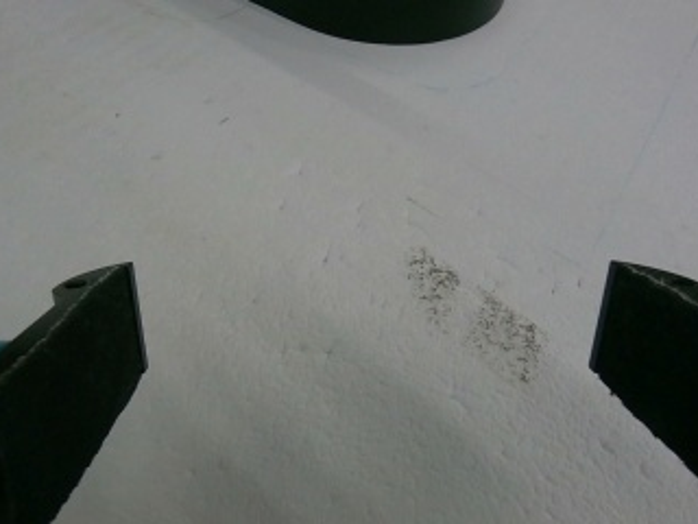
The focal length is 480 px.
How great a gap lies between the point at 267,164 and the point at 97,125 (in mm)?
73

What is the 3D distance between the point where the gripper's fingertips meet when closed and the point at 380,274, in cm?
4.7

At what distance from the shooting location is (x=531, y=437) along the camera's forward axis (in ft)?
0.437

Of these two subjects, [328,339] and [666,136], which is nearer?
[328,339]

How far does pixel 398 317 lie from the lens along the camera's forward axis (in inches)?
5.92

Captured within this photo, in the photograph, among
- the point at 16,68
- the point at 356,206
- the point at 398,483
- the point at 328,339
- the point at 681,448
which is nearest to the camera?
the point at 681,448

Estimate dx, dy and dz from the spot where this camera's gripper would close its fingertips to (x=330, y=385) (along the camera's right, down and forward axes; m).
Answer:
(-0.006, 0.029, 0.022)

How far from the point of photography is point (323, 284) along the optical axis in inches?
6.06

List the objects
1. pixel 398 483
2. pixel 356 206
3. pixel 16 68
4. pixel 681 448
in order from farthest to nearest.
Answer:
pixel 16 68 > pixel 356 206 > pixel 398 483 > pixel 681 448

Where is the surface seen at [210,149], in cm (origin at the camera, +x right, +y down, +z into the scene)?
(-5.5, -4.5, 18.4)

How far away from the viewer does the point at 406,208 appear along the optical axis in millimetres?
177

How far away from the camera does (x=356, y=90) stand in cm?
21.5

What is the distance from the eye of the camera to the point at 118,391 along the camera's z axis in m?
0.079

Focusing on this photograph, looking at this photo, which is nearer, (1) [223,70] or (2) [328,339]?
(2) [328,339]

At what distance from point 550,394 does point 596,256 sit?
0.059m

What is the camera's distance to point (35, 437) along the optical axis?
2.27 inches

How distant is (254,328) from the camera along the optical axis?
0.467 ft

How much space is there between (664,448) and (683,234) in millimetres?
87

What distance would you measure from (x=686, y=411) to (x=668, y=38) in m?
0.265

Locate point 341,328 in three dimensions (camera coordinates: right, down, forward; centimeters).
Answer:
(-0.3, 2.0, 14.6)

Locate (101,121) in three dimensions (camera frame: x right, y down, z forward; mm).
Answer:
(-102, -58, 187)

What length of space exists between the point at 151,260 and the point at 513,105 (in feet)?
0.558

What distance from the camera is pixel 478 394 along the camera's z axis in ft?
0.454

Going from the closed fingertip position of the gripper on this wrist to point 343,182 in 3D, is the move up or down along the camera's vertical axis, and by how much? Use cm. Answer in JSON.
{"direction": "up", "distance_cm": 3.7}

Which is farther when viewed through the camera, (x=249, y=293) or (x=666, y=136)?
(x=666, y=136)

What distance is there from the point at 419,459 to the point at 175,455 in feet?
0.209

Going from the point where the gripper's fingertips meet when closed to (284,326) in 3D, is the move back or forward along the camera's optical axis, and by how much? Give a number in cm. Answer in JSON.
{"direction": "forward", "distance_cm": 3.1}
